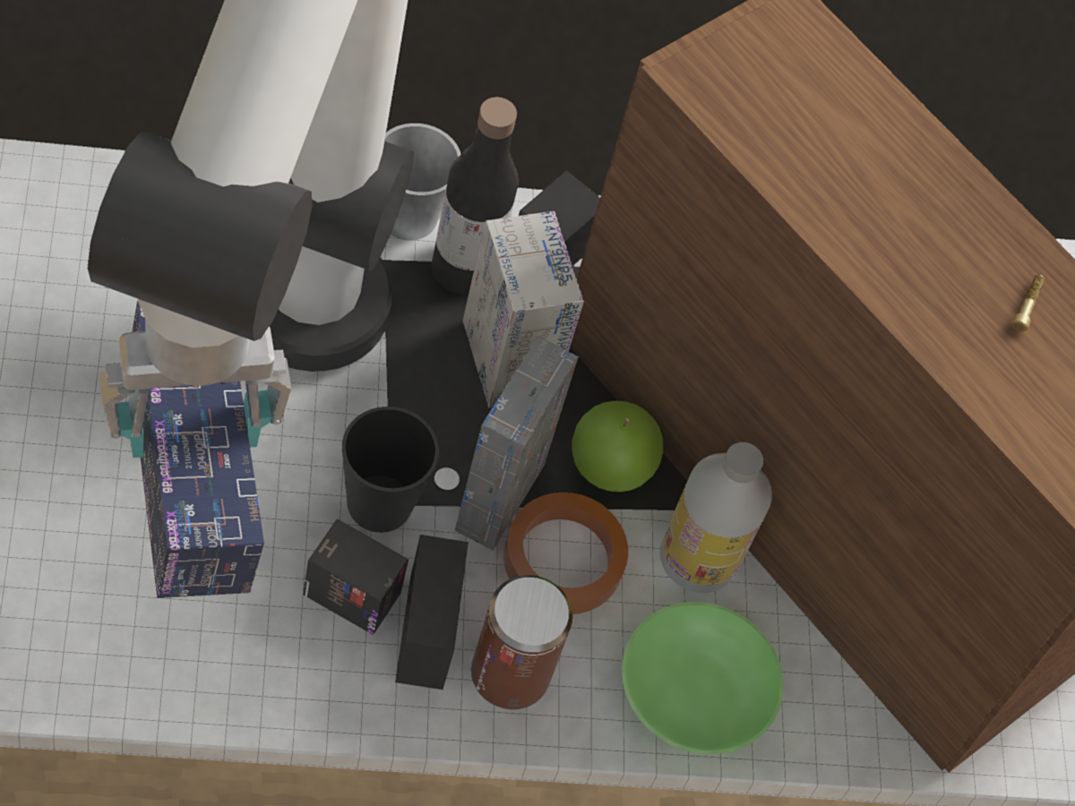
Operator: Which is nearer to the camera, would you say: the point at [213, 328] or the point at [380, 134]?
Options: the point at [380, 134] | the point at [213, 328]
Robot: the point at [213, 328]
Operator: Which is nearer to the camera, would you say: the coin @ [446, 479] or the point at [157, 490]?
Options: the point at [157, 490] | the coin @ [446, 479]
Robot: the point at [157, 490]
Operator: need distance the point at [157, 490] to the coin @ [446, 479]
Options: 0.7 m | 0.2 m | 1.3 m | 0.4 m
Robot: 0.4 m
